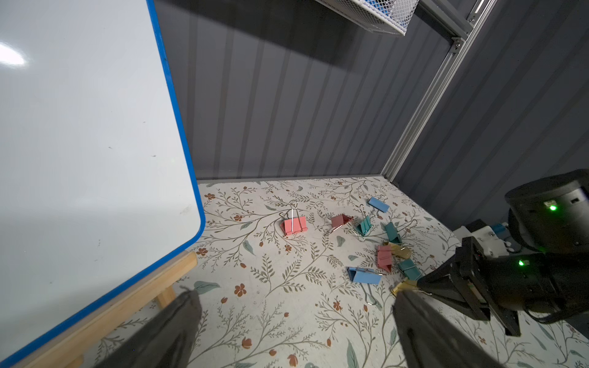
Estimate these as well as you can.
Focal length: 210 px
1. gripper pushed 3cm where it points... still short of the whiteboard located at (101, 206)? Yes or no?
yes
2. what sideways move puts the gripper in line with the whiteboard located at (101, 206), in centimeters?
left by 14.1
